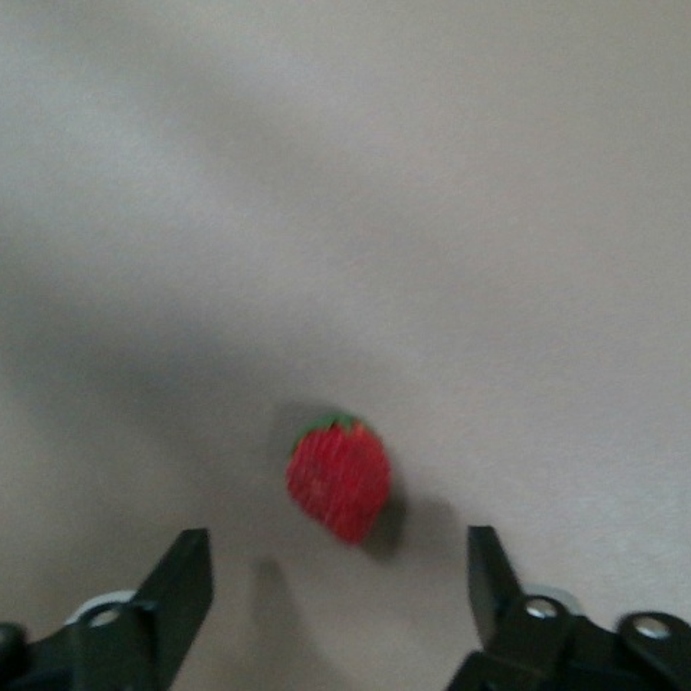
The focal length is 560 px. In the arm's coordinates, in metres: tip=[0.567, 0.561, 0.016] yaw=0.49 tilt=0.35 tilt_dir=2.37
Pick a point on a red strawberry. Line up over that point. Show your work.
Red strawberry: at (339, 464)
Spot straight below the gripper: (346, 545)
Error right in the picture ≈ 0.000 m
Error up in the picture ≈ 0.025 m
Picture right, in the arm's axes = (cos(yaw), sin(yaw)) = (cos(0.49), sin(0.49)) = (0.882, 0.471)
Picture up, in the arm's axes = (-sin(yaw), cos(yaw)) = (-0.471, 0.882)
Move = error right × picture right + error up × picture up = 0.000 × (0.882, 0.471) + 0.025 × (-0.471, 0.882) = (-0.012, 0.022) m
Target = tip + move = (0.567, 0.561) + (-0.012, 0.022) = (0.555, 0.583) m
Length of the move = √((-0.012)² + 0.022²) = 0.025 m
Lined up before moving (within 0.02 m)? 0.025 ≥ 0.02, so no
